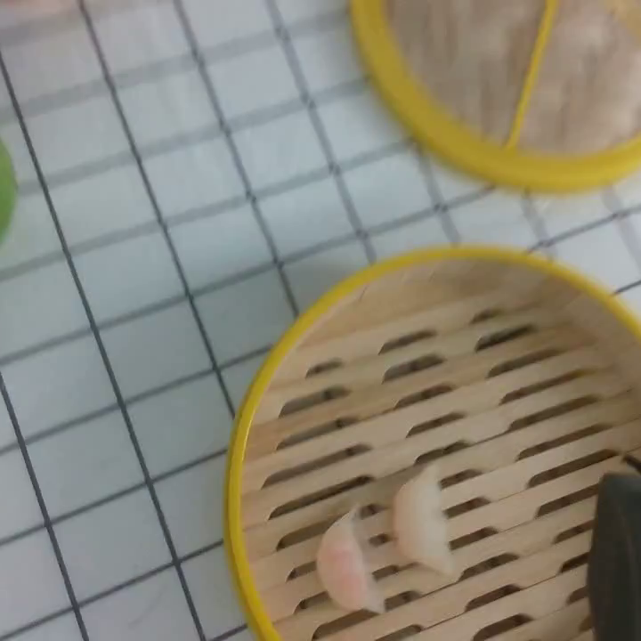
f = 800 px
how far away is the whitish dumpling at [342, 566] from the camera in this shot 366 mm
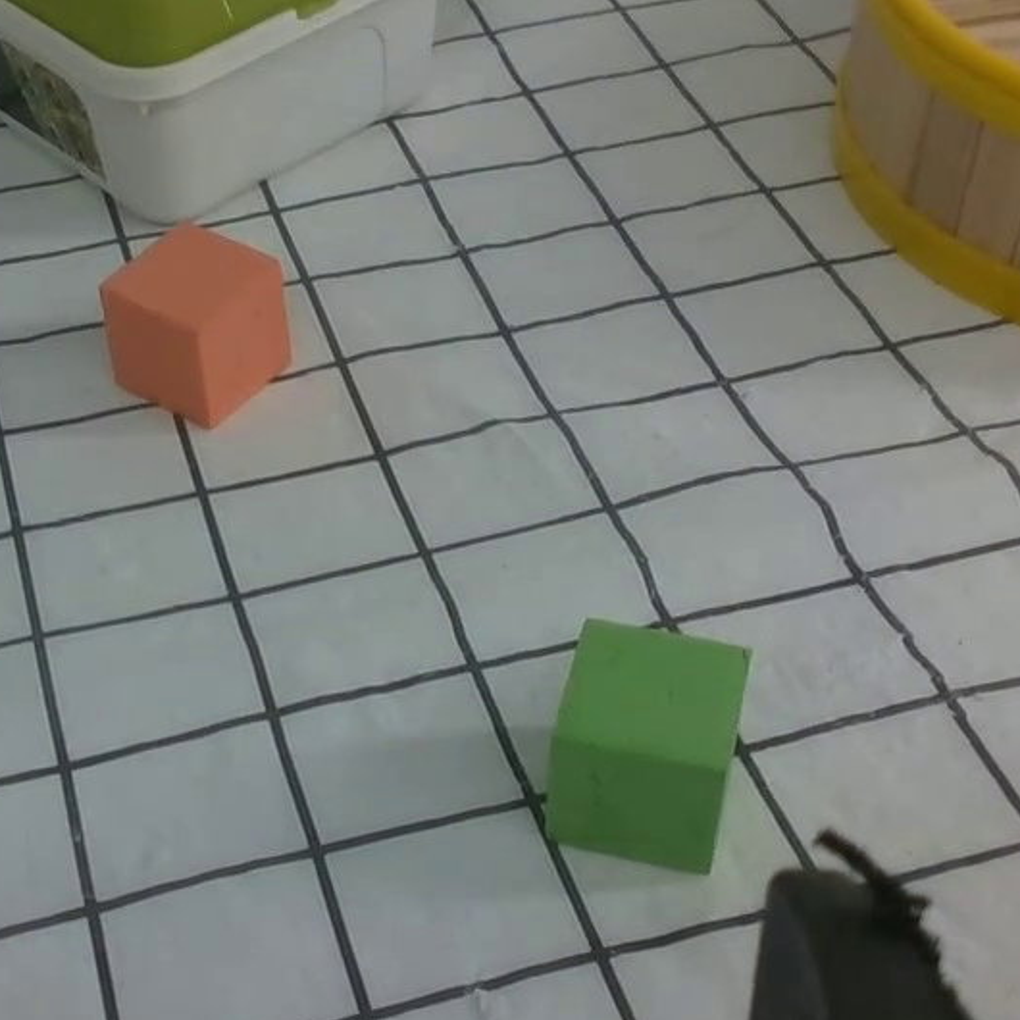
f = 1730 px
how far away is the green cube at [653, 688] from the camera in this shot 347 mm
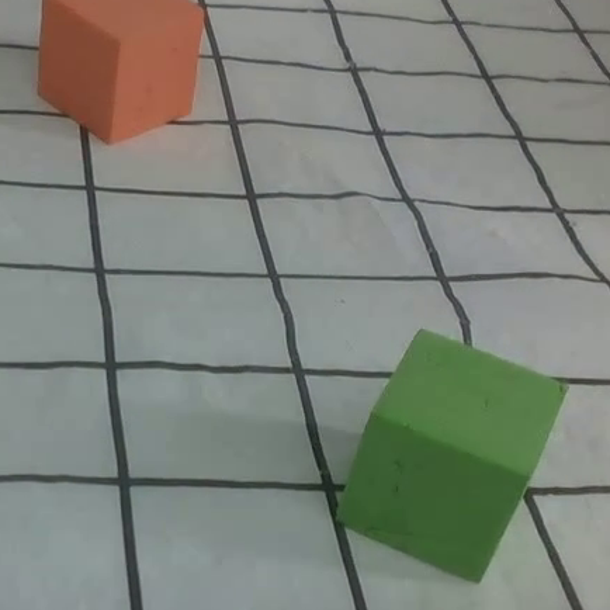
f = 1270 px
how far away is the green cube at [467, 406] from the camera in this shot 266 mm
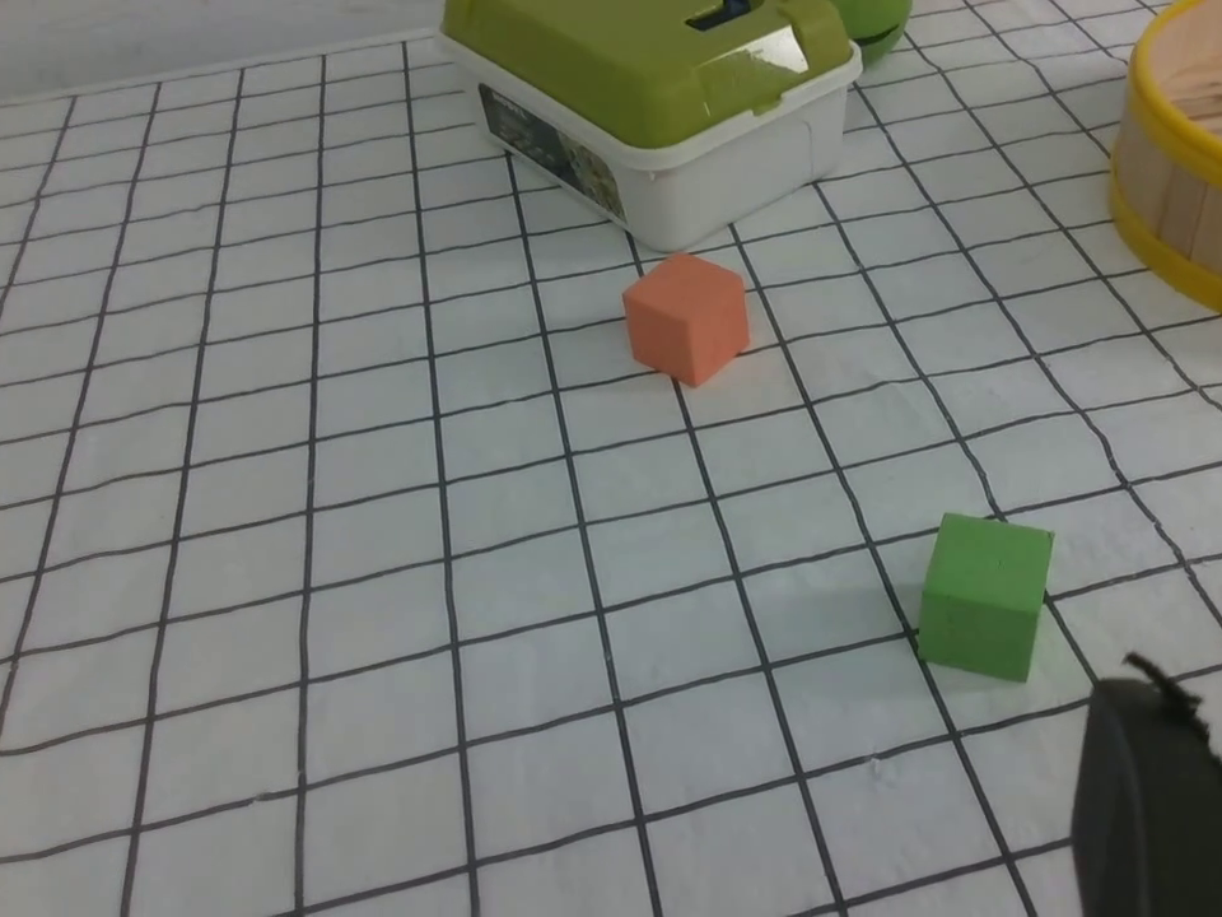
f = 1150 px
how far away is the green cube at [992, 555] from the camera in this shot 348 mm
